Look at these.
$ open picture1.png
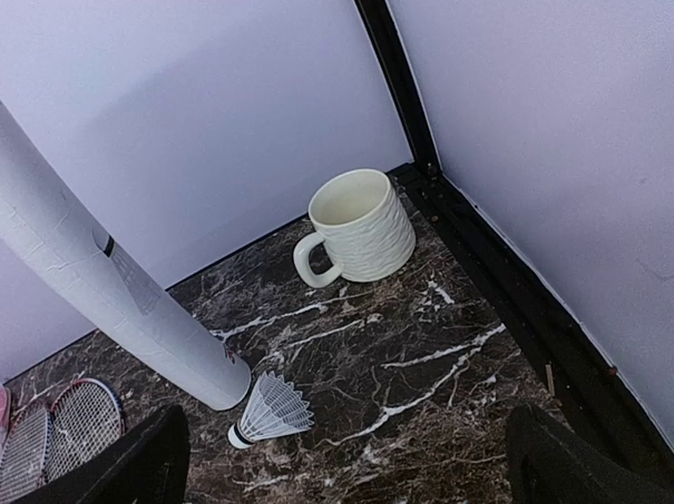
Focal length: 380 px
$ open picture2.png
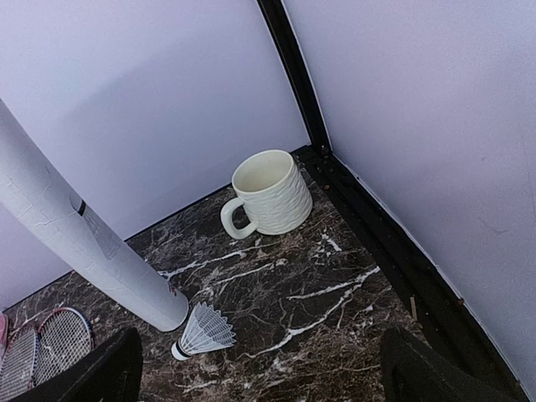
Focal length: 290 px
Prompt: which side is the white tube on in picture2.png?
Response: left

